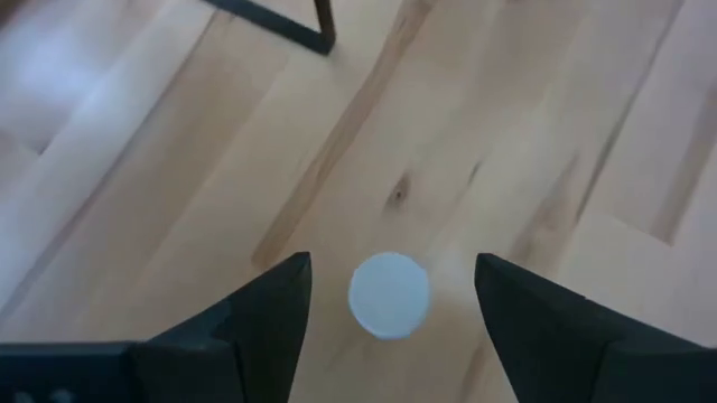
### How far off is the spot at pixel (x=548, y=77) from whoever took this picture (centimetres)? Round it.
The camera is 20 cm from the spot at pixel (x=548, y=77).

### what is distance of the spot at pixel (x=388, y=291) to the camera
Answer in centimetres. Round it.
The camera is 12 cm from the spot at pixel (x=388, y=291).

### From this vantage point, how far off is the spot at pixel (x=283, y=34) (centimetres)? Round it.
Looks like 21 cm.

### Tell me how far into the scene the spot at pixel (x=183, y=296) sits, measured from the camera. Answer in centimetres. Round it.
About 18 cm from the camera.

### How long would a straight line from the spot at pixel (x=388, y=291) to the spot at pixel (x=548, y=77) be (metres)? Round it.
About 0.16 m, straight-line.

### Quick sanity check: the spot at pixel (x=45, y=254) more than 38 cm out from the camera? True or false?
false

